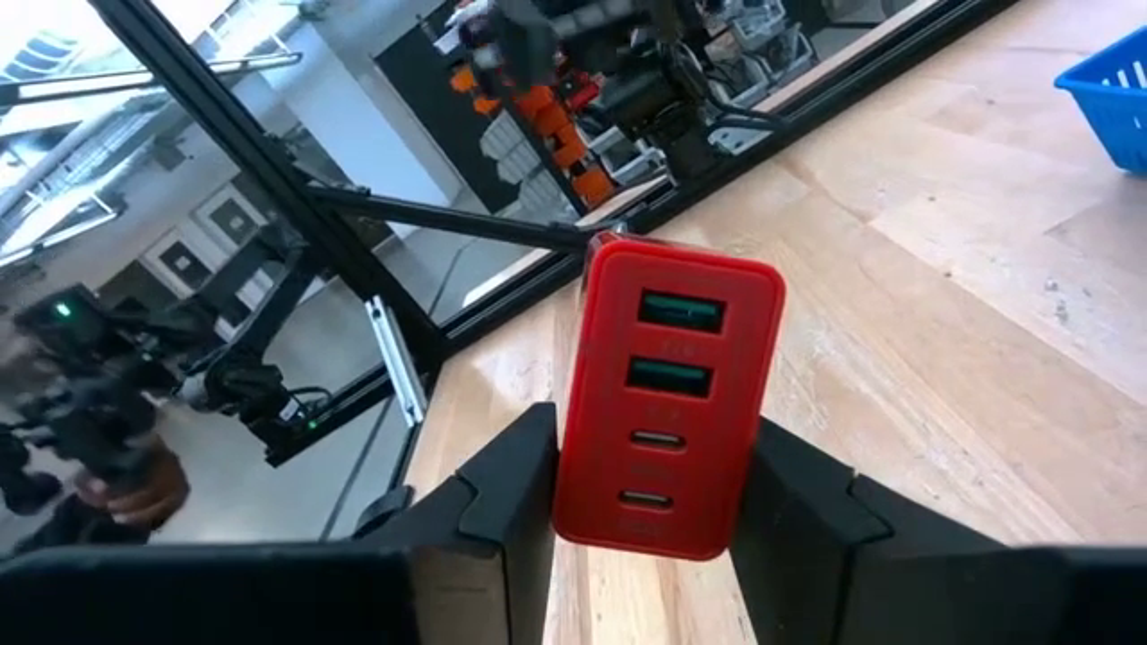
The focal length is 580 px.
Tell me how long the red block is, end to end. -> 4.5 centimetres.
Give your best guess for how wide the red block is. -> 2.7 centimetres.
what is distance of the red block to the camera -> 8.1 centimetres.
